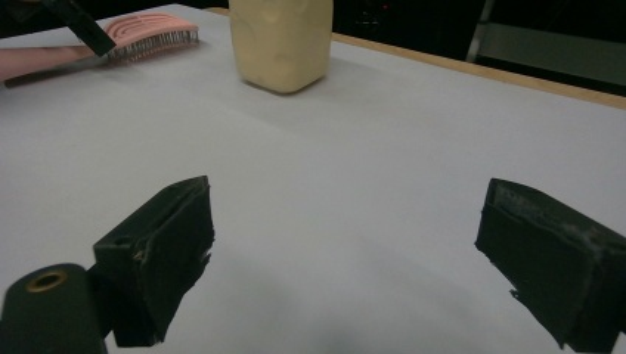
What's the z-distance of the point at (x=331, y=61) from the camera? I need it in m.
I'd say 0.40 meters.

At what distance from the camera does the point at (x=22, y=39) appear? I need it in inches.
About 18 inches.

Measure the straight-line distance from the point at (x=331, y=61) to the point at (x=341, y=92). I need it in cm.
My estimate is 9 centimeters.

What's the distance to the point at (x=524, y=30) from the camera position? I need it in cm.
The camera is 139 centimeters from the point at (x=524, y=30).

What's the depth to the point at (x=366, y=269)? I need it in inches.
Its depth is about 7 inches.

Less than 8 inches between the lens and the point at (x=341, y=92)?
No.

